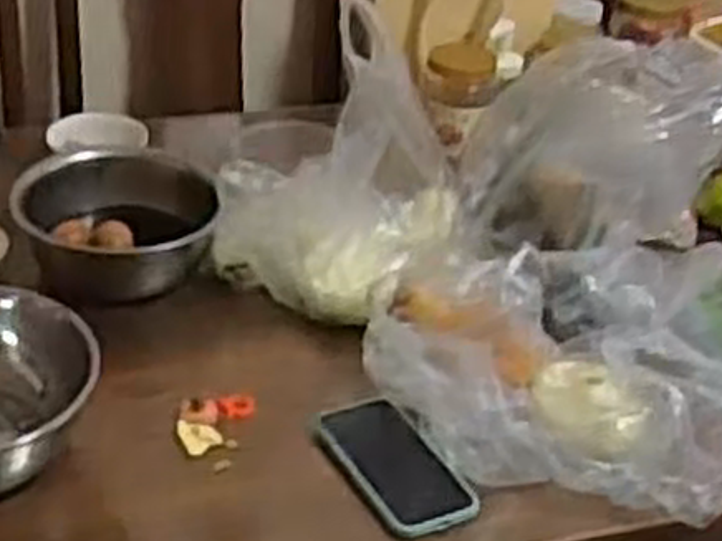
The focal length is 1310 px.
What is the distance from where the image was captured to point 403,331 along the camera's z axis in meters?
1.124

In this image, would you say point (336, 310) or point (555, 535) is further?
point (336, 310)

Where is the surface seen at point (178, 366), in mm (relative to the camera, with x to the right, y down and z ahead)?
(-175, 92, 1249)

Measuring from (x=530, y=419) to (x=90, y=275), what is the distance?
0.475 m

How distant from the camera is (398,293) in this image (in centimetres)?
124.6

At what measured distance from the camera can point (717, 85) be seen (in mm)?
1210

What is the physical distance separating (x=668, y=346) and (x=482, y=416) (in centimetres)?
18.7

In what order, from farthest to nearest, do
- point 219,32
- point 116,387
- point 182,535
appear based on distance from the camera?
point 219,32 → point 116,387 → point 182,535

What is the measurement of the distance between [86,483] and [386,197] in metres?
0.400

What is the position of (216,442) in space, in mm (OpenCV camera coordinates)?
(-126, 149, 1134)

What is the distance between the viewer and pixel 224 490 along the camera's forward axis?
1.104 meters

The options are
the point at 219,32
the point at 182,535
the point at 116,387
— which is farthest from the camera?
the point at 219,32

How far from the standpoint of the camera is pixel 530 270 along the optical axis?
112.3cm

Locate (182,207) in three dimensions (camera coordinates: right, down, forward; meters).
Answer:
(-0.180, -0.064, 1.316)

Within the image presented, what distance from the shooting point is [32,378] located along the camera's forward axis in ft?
3.643

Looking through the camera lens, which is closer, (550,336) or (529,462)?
(529,462)

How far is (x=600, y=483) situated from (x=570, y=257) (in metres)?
0.236

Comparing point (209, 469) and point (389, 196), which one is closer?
point (209, 469)

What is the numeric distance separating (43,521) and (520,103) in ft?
1.960

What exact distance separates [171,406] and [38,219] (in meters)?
0.292

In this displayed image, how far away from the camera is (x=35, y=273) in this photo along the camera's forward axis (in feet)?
4.274

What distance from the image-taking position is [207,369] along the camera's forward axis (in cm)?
124.1

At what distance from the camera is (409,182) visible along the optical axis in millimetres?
1300
